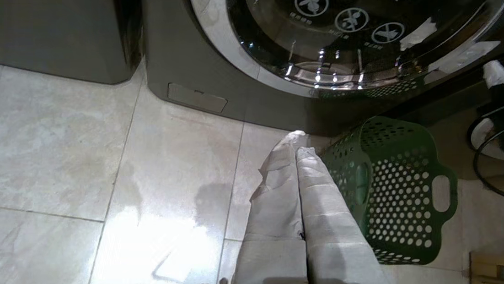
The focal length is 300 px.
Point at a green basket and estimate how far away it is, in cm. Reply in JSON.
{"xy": [382, 163], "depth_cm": 105.3}
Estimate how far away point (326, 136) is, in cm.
110.6
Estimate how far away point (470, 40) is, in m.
0.51
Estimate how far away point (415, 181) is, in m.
0.91
